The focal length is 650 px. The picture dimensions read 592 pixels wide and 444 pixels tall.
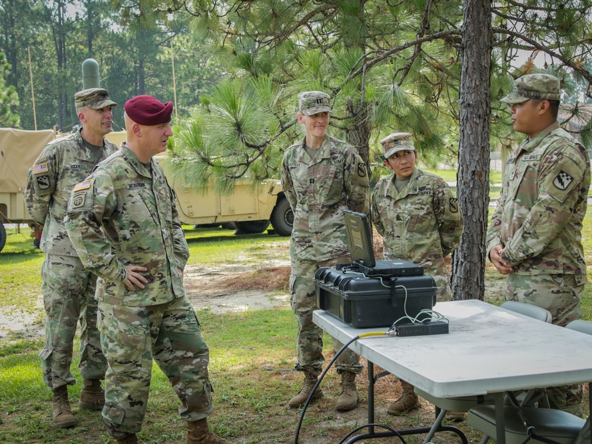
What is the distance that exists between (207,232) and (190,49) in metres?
23.4

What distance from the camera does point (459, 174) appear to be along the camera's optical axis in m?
4.81

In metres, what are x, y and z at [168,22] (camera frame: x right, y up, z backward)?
(-1.40, 2.18, -7.12)

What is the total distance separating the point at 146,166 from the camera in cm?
342

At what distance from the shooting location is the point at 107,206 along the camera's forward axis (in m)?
3.21

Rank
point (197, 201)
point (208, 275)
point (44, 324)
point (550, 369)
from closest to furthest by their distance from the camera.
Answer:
point (550, 369) < point (44, 324) < point (208, 275) < point (197, 201)

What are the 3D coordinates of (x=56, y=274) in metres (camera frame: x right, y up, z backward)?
(-1.48, -0.33, -4.04)

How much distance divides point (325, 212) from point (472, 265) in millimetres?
1347

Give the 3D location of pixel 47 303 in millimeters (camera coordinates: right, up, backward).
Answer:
(-1547, -510, -4069)

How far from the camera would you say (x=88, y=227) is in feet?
10.3

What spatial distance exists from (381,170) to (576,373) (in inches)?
298

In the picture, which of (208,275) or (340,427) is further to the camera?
(208,275)

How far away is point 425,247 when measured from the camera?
3992 mm

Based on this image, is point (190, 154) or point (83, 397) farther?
point (190, 154)

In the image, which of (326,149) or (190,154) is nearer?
(326,149)

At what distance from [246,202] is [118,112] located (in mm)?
22379

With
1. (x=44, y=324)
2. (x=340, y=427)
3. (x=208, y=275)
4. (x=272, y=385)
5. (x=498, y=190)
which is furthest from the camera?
(x=498, y=190)

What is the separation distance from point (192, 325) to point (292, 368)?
1.80m

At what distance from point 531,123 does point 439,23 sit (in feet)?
11.5

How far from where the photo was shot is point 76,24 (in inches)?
1424

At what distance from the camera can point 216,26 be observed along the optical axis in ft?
22.8

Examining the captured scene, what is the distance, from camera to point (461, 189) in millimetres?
4780

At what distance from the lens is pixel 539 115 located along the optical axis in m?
3.28
